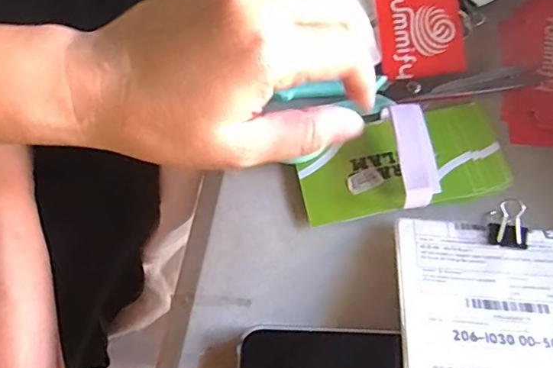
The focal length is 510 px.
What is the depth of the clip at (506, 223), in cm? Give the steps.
Opposite edges: (509, 198), (509, 247)
True size ≈ 2.5 cm
Apparent size = 247 - 198 = 49 px
Depth = focal length * true size / apparent size = 510 * 2.5 / 49 = 26.0 cm
